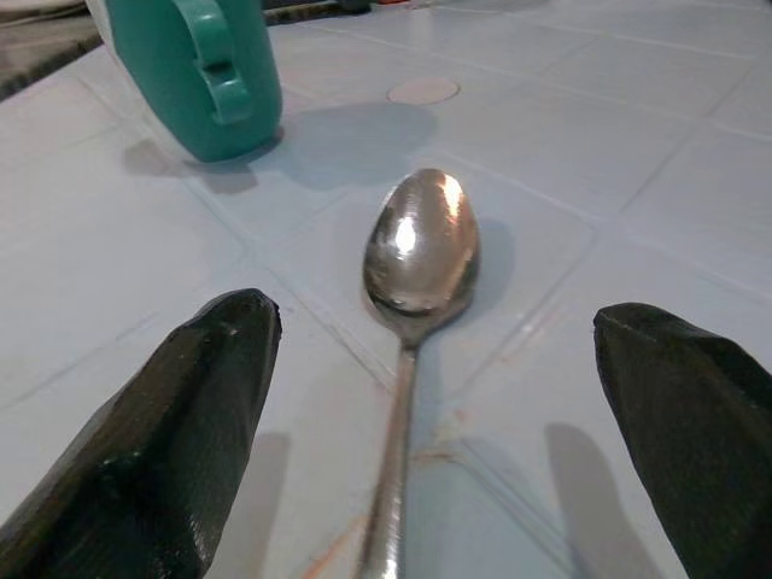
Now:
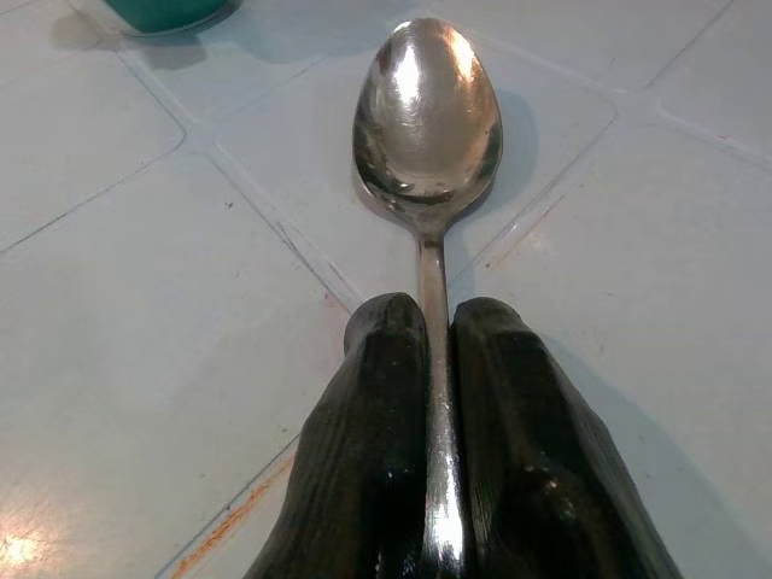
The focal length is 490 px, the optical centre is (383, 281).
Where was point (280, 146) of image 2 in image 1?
[327, 261]
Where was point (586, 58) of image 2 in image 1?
[569, 190]
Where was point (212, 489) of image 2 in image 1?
[298, 543]
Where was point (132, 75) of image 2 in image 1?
[195, 198]
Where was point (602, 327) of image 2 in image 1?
[597, 408]
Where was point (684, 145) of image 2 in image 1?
[650, 262]
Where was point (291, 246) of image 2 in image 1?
[344, 344]
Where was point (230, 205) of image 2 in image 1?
[291, 310]
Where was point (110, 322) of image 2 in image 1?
hidden
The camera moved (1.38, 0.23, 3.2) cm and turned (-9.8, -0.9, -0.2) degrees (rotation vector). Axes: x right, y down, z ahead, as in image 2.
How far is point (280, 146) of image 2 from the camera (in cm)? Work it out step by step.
Match in image 1: (327, 261)
Lens distortion: small
Without the rotation = (327, 261) rotated by (9.8, 0.9, 0.2) degrees = (334, 176)
Shift in x = 334 - 280 = 54 px
Pixels from centre = 334 - 383 = -49 px
Depth = (focal length · move right - pixels from centre · move ahead) / shift = (490 · 1.38 - (-49) · 3.2) / 54 = (676.2 - (-156.8)) / 54 = 833 / 54 = 15.4 cm
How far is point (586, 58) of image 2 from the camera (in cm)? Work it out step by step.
Match in image 1: (569, 190)
Lens distortion: small
Without the rotation = (569, 190) rotated by (9.8, 0.9, 0.2) degrees = (588, 99)
Shift in y = 99 - 58 = 41 px
Pixels from centre = 99 - 281 = -182 px
Depth = (focal length · move down - pixels from centre · move ahead) / shift = (490 · 0.23 - (-182) · 3.2) / 41 = (112.7 - (-582.4)) / 41 = 695.1 / 41 = 17.0 cm
